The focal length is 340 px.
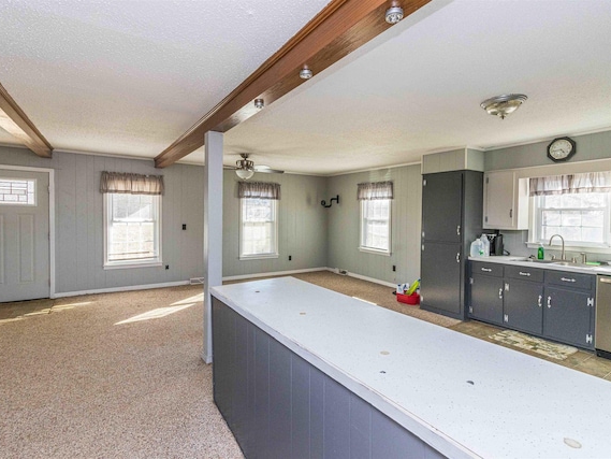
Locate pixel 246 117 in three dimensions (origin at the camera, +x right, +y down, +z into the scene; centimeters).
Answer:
(-49, -94, 285)

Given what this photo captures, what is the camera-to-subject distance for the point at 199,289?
6.07 metres

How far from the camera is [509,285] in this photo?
398 centimetres

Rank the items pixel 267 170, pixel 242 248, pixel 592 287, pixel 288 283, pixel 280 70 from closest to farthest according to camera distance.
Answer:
pixel 280 70 → pixel 288 283 → pixel 592 287 → pixel 267 170 → pixel 242 248

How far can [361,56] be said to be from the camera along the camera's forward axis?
1.99 m

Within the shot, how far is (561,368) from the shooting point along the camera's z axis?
1114 millimetres

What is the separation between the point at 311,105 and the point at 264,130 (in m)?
1.06

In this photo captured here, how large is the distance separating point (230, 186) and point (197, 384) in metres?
4.58

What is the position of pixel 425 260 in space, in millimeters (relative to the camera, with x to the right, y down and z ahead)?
(1782, 459, 4914)

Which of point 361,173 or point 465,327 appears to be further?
point 361,173

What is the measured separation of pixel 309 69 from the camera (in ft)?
6.08

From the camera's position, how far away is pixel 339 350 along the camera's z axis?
4.27 ft

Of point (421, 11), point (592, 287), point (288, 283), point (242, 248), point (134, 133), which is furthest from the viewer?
point (242, 248)

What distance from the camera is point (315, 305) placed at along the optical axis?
199 centimetres

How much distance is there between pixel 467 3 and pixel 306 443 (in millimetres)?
2010

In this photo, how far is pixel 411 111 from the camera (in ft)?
9.82

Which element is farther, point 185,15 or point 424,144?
point 424,144

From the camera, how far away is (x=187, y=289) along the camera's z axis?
6.06 m

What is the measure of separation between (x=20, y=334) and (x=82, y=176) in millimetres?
2683

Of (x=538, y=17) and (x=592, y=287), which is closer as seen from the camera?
(x=538, y=17)

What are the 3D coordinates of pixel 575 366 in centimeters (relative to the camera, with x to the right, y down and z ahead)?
(253, 128, 307)

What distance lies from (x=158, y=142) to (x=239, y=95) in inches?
102

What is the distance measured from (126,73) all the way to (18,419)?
2.46 metres
